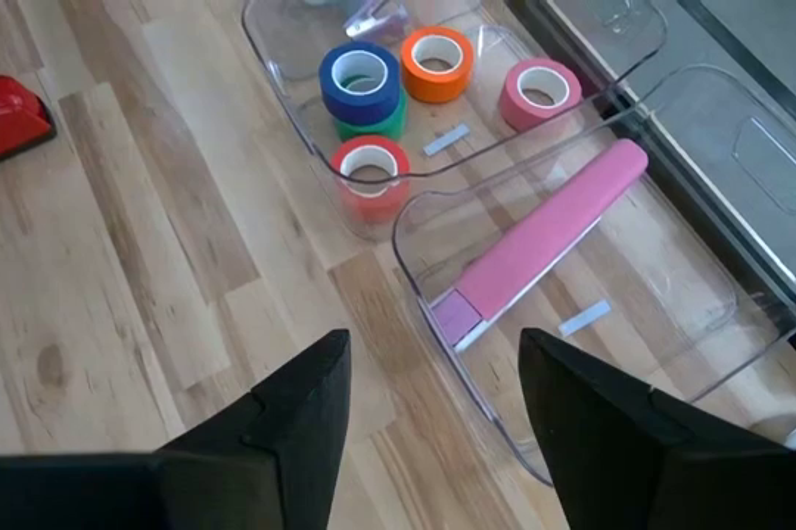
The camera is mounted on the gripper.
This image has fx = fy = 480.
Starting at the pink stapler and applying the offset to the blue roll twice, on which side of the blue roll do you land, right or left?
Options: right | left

left

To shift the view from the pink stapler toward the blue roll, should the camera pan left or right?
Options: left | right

left

